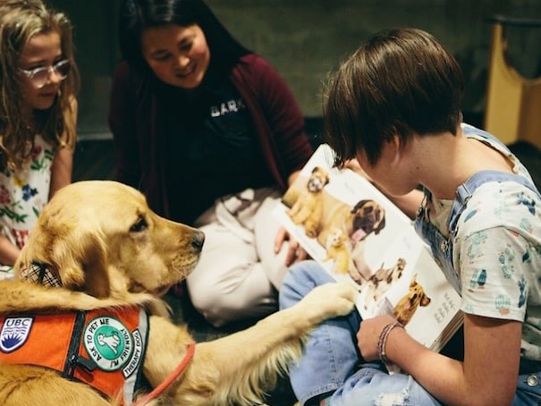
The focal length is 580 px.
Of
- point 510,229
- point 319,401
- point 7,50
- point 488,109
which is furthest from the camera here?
point 488,109

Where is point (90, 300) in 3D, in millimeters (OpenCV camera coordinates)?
(-386, 208, 1231)

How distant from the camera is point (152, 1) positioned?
5.63 ft

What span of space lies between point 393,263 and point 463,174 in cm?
46

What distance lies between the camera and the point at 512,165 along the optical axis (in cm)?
111

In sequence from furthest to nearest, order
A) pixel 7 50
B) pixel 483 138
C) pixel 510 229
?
pixel 7 50
pixel 483 138
pixel 510 229

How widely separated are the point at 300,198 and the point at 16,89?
0.92 m

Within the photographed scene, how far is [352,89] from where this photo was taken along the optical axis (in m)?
1.03

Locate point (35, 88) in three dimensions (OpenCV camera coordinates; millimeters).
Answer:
(-711, -345, 1732)

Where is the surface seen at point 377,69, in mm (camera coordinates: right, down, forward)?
(187, -233, 1008)

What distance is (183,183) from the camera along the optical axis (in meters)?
2.05

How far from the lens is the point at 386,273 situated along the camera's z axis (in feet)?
4.80

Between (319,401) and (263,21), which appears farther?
(263,21)

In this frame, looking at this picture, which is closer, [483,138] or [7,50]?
[483,138]

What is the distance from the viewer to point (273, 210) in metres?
1.93

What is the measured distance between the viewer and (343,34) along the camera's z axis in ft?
13.2

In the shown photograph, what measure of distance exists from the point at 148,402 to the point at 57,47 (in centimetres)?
112

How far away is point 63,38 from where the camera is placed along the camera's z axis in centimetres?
182

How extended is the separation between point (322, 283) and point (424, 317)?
402 millimetres

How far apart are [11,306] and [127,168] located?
95 centimetres

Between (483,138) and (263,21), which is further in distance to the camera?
(263,21)

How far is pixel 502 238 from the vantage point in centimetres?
93

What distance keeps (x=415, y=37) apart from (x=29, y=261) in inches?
35.7
